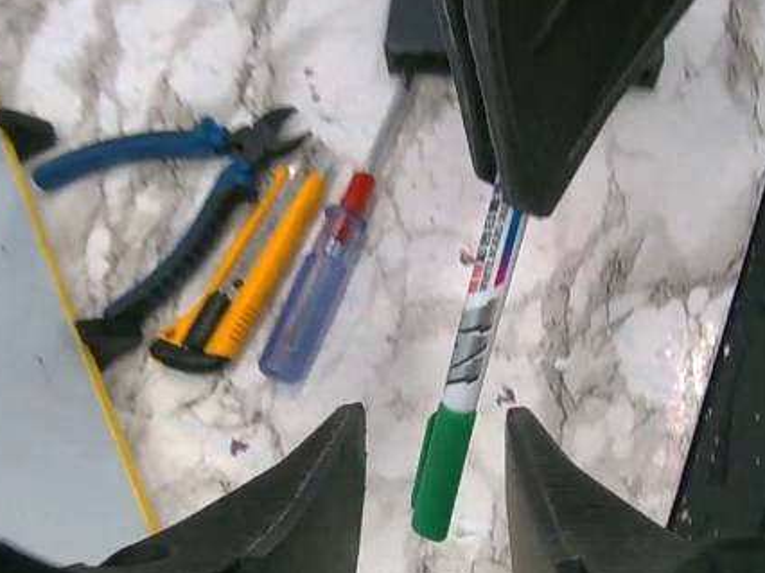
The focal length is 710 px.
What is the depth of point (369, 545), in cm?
33.3
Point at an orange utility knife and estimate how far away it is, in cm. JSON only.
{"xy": [203, 342], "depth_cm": 34.9}
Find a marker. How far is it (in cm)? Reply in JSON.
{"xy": [451, 424], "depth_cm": 18.9}
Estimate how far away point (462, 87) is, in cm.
16.8
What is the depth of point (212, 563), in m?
0.07
